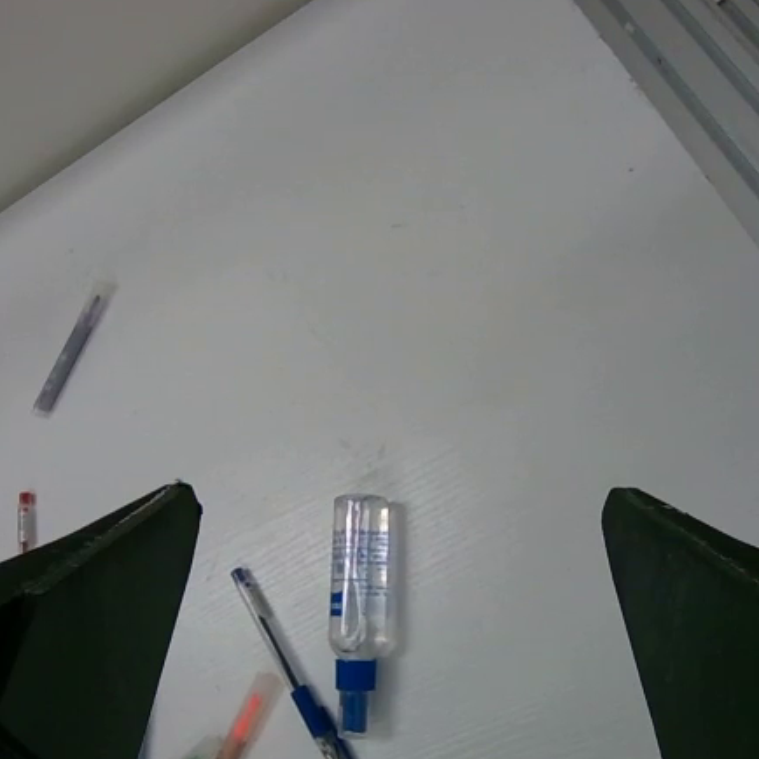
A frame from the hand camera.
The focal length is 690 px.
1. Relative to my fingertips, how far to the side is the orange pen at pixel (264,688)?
7.9 centimetres to the left
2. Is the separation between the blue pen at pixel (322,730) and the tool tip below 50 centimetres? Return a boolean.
true
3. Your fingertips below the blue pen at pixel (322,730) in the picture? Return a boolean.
false
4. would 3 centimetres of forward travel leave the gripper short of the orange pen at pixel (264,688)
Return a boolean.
true
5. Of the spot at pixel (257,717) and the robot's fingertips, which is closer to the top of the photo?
the robot's fingertips
